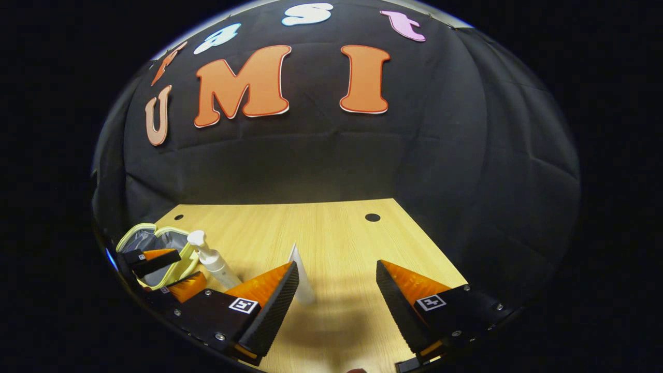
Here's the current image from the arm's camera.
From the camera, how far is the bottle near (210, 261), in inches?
7.9 inches

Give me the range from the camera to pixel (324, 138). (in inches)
20.1 inches

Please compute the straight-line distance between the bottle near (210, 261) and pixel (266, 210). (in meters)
0.413 meters

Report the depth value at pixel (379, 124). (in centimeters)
50.0 centimeters

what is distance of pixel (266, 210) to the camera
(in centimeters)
60.9 centimeters

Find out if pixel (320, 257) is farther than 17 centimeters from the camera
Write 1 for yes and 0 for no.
1

